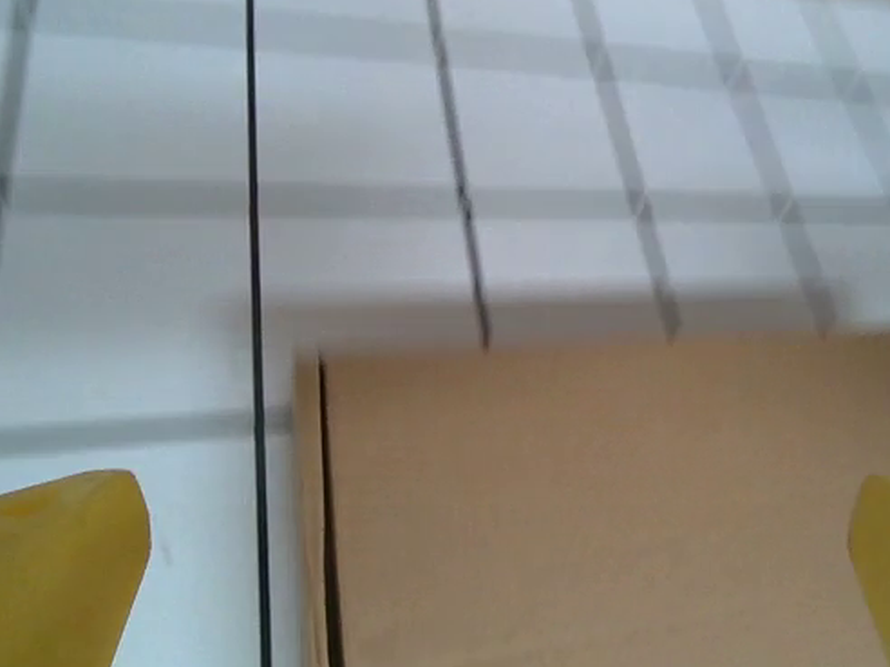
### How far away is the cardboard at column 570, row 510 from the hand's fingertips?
17.5 centimeters.

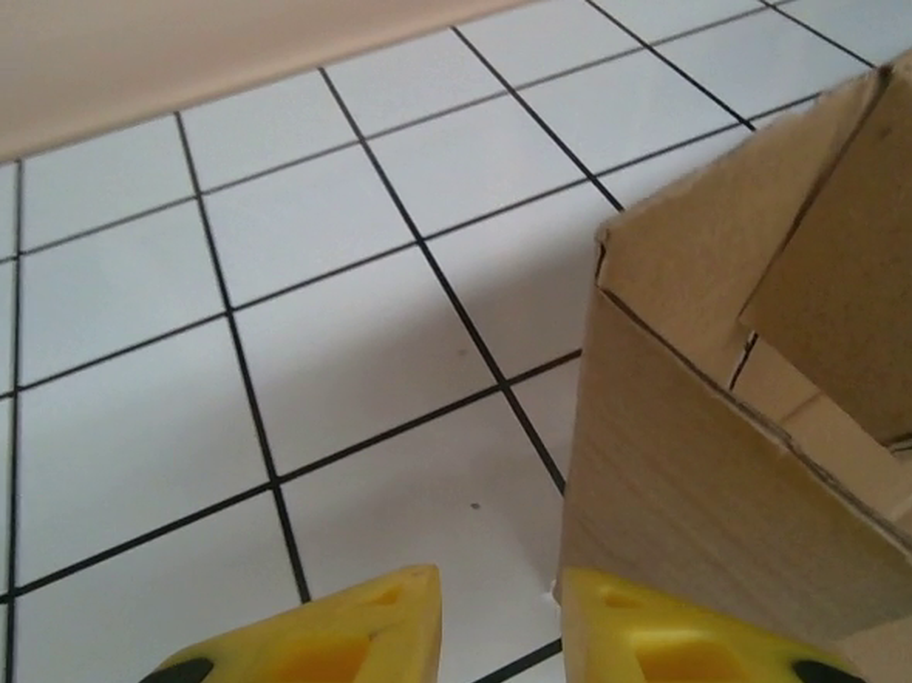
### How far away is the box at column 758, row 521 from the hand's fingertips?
4.0 centimeters.

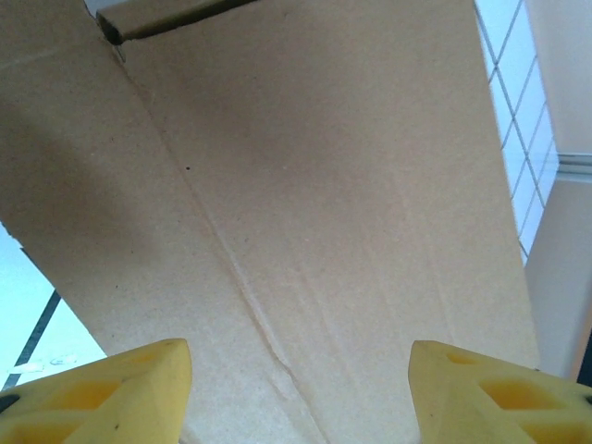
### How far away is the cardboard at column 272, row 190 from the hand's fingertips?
6.5 centimeters.

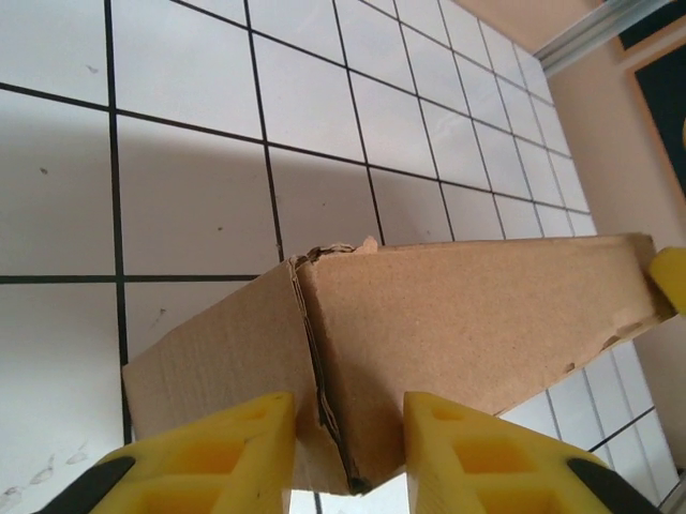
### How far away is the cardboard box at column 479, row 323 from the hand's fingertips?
5.7 centimeters.

